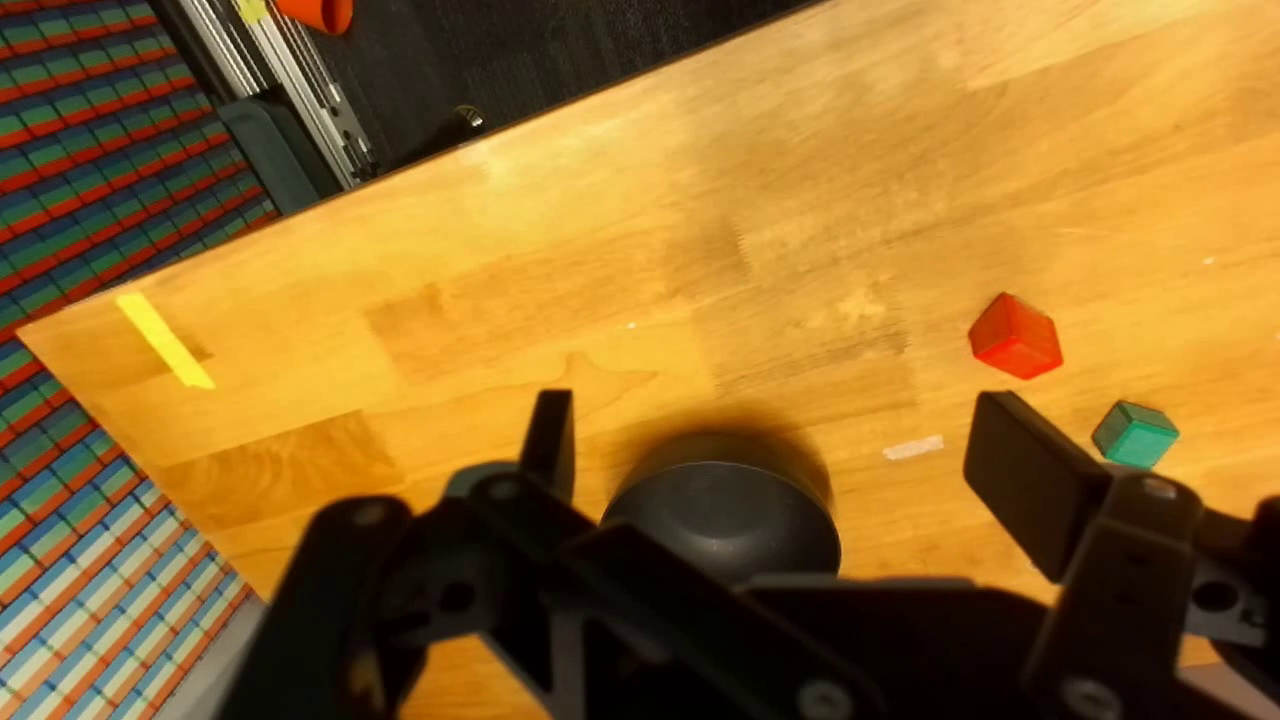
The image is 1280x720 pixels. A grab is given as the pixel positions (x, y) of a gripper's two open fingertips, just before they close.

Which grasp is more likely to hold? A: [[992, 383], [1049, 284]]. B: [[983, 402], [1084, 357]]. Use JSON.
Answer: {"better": "A", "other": "misses"}

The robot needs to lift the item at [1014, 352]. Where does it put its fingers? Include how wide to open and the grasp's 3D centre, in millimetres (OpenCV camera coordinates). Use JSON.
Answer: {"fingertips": [[989, 372], [1036, 293]], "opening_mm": 60, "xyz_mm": [233, -18, 463]}

